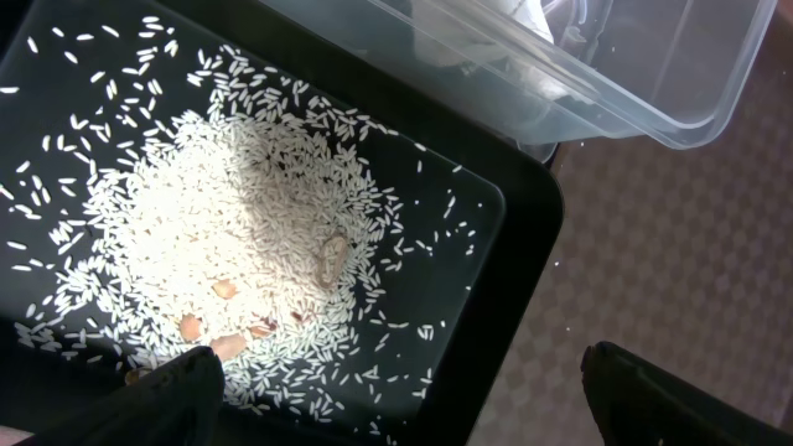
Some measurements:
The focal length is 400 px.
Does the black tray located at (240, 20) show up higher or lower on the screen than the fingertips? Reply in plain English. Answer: The black tray located at (240, 20) is higher in the image.
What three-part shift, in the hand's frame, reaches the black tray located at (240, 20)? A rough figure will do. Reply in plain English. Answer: It needs 7 cm to the left, 8 cm up and 13 cm forward.
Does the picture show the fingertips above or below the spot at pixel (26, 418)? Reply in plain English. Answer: In the picture, the fingertips are above the spot at pixel (26, 418).
